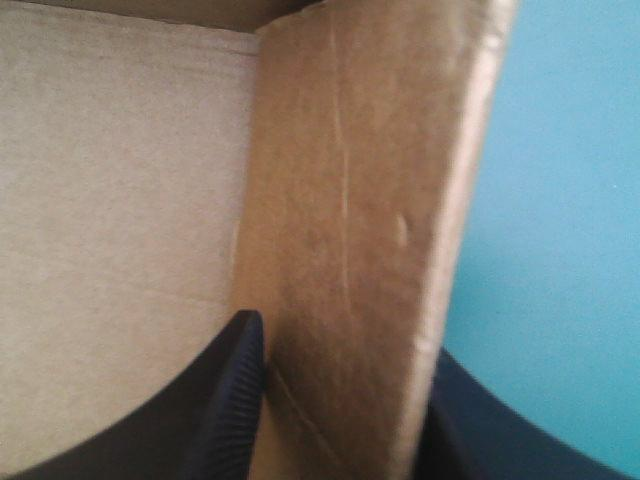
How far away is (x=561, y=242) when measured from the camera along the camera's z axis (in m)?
0.168

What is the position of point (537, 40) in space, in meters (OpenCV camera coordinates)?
(0.073, -0.059, 0.166)

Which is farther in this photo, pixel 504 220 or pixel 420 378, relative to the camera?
pixel 504 220

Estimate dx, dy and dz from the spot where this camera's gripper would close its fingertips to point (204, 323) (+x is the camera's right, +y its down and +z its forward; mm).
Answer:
(-41, 5, 49)

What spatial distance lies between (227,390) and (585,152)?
14.2 centimetres

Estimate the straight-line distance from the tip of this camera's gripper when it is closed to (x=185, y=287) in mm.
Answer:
69

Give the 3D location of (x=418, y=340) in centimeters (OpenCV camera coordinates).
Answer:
(1.7, 2.1, 8.3)

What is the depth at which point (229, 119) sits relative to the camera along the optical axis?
16.4 centimetres

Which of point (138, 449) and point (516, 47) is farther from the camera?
point (516, 47)

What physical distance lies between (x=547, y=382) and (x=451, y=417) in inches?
4.49

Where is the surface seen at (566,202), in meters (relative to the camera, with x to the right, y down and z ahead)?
(0.083, -0.005, 0.167)

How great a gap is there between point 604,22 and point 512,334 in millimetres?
108

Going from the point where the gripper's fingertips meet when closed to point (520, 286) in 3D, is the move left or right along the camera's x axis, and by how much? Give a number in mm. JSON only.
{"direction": "right", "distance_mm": 68}

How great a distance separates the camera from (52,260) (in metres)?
0.175

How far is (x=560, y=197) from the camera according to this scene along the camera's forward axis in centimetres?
16.7

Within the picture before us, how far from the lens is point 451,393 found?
0.274ft

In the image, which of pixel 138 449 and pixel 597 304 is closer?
pixel 138 449

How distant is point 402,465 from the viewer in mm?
86

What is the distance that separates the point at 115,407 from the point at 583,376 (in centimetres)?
16.3

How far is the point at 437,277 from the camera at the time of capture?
0.081m

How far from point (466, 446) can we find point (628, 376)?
5.22 inches

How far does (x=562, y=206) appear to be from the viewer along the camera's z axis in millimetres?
168

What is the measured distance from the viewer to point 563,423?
0.171 metres

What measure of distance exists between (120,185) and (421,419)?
12.9 cm

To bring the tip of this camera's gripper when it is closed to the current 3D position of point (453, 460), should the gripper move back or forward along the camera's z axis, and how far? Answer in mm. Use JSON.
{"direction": "back", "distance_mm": 54}
